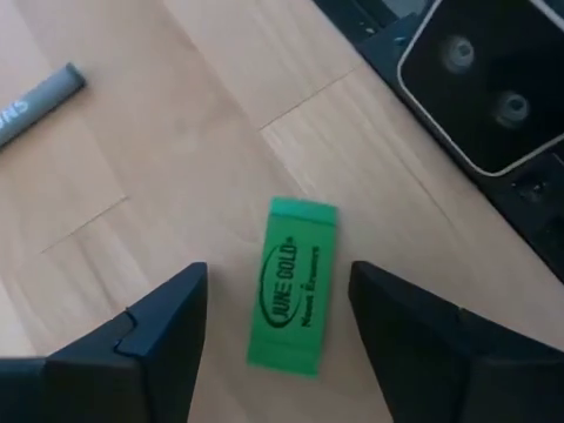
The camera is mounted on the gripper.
### I'm curious how wide the green eraser near [294, 286] is. Measure in centimetres. Reply in plain English.
The width of the green eraser near [294, 286] is 1.9 cm.

### Depth estimate for the counter near [161, 140], please. Measure in centimetres. Reply in plain English.
The image puts the counter near [161, 140] at a depth of 11.7 cm.

### From this vantage point, how far off is the green eraser near [294, 286] in centimetres? Reply in plain English.
The depth at the green eraser near [294, 286] is 10.2 cm.

### Give me the longest visible dimension of the green eraser near [294, 286]. Measure in centimetres. Reply in plain English.
From one end to the other, the green eraser near [294, 286] is roughly 4.6 cm.

